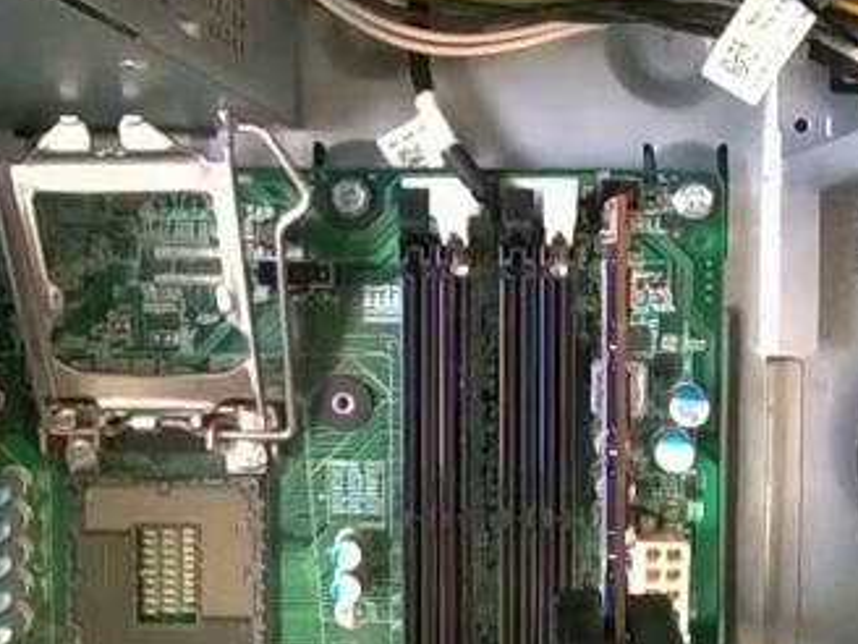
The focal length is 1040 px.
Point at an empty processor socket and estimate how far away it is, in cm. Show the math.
Position in the image: (163, 569)
Edge pixels: (77, 575), (260, 575)
Size in the image = 260 - 77 = 183 px
Actual size: about 3.9 cm
Distance = focal length * actual size / size in the image = 1040 * 3.9 / 183 = 22.2 cm
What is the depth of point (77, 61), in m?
0.147
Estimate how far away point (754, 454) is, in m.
0.233
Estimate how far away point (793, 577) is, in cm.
23.8
